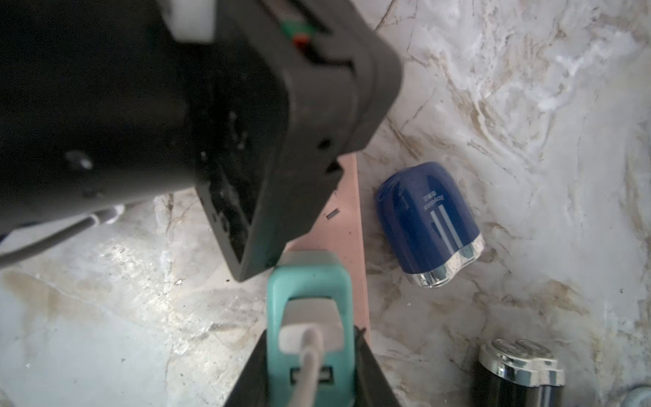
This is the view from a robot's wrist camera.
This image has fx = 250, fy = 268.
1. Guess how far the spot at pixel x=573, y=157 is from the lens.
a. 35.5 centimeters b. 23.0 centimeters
b
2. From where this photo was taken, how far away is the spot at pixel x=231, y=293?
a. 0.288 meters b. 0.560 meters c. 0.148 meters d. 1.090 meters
c
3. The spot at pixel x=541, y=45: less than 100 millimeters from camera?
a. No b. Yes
a
